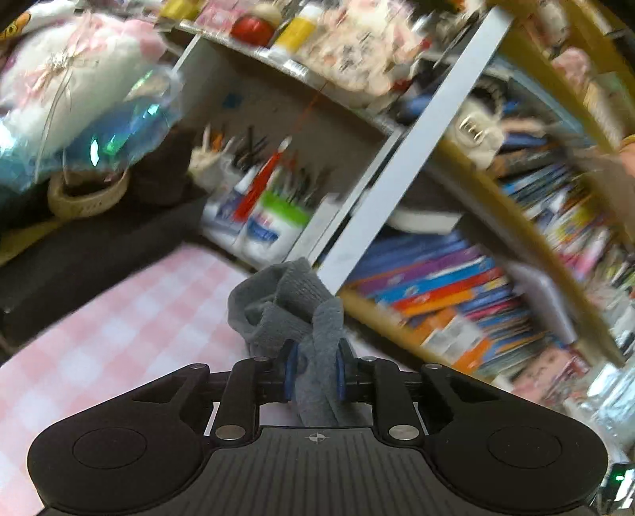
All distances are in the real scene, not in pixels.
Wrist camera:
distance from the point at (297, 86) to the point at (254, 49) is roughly 4.3 inches
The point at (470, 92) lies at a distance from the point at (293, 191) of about 15.0 inches.
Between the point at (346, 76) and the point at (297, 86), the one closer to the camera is the point at (346, 76).
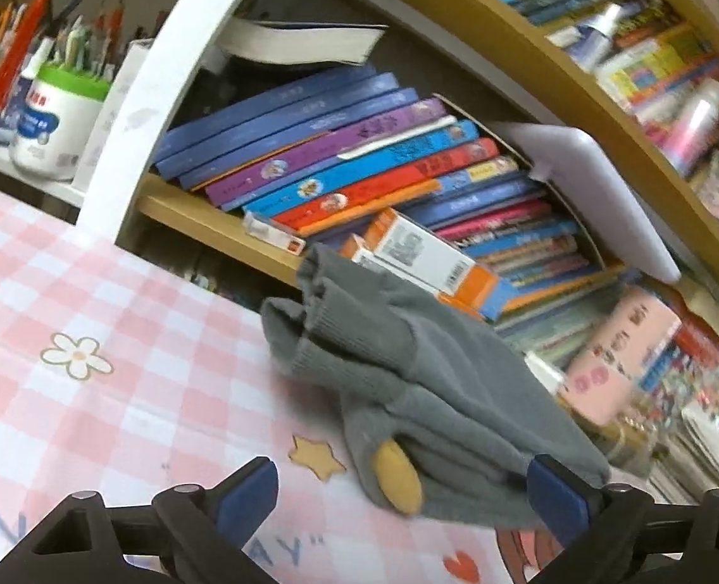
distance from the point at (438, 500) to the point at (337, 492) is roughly 2.4 inches
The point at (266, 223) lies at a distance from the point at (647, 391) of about 23.9 inches.
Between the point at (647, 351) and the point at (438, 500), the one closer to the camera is the point at (438, 500).
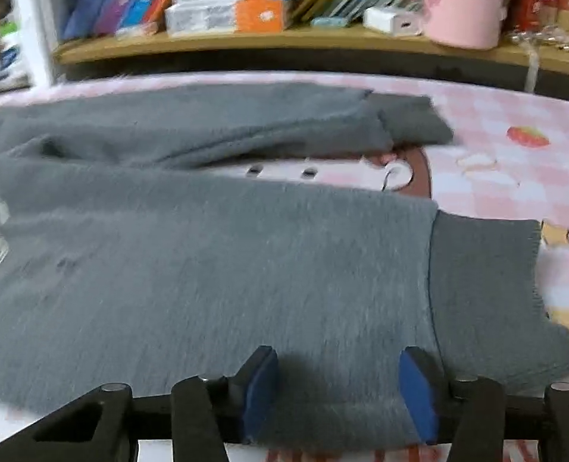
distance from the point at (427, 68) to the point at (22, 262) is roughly 17.3 inches
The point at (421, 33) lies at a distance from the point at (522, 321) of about 15.4 inches.
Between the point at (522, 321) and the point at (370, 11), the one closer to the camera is the point at (522, 321).
